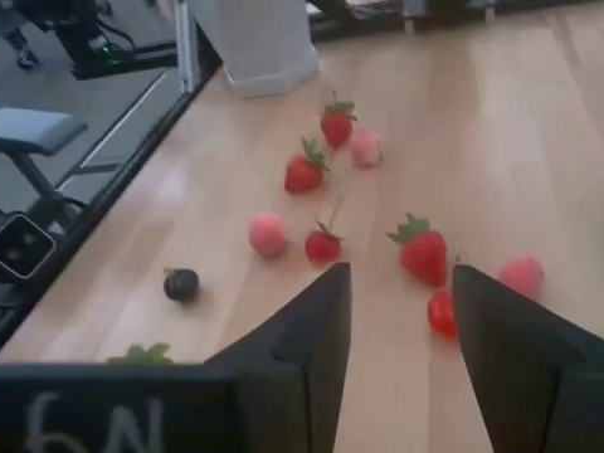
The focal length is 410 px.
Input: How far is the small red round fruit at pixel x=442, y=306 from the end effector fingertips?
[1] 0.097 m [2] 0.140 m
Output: 2
